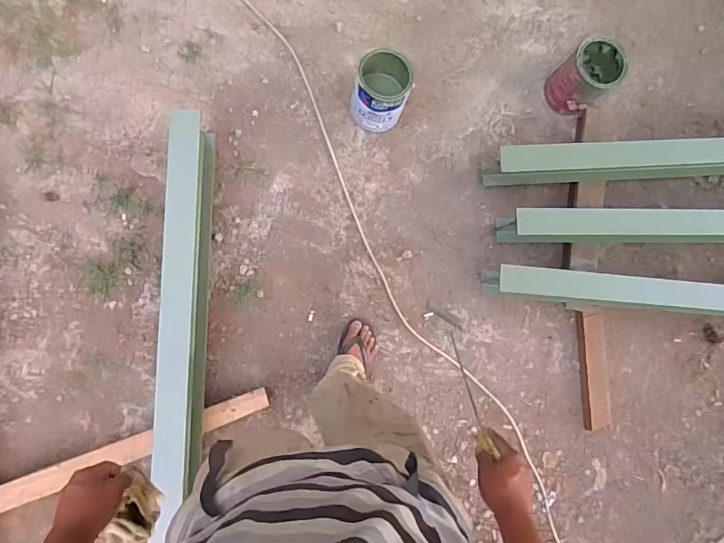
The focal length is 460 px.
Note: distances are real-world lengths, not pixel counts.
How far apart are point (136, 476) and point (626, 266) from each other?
1490mm

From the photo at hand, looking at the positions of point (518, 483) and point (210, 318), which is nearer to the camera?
point (518, 483)

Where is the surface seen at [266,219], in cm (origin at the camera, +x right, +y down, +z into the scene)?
(-29.2, -16.0, 140.1)

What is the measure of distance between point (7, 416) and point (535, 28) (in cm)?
202.4

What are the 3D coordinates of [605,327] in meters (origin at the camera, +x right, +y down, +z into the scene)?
(0.776, 0.178, 1.441)

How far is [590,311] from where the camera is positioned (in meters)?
1.434

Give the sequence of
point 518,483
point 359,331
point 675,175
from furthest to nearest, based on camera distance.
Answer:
point 675,175 > point 359,331 > point 518,483

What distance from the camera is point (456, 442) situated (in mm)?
1378

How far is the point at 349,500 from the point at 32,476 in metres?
1.266

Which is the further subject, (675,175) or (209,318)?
(675,175)

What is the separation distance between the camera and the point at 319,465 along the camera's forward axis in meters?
0.569

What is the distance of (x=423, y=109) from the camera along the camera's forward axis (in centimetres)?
148.3

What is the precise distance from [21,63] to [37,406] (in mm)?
1032

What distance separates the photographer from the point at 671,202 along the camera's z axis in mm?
1540

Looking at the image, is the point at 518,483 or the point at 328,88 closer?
the point at 518,483

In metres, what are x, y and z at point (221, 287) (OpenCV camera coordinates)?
(-0.417, 0.049, 1.362)

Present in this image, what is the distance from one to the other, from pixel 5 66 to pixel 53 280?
2.256 ft

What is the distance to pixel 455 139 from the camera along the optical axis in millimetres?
1473

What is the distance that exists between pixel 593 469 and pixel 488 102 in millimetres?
1222

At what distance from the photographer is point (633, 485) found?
1.445m

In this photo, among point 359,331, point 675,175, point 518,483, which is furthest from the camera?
point 675,175

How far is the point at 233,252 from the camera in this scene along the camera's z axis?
1.374 metres

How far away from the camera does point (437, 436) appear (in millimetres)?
1373
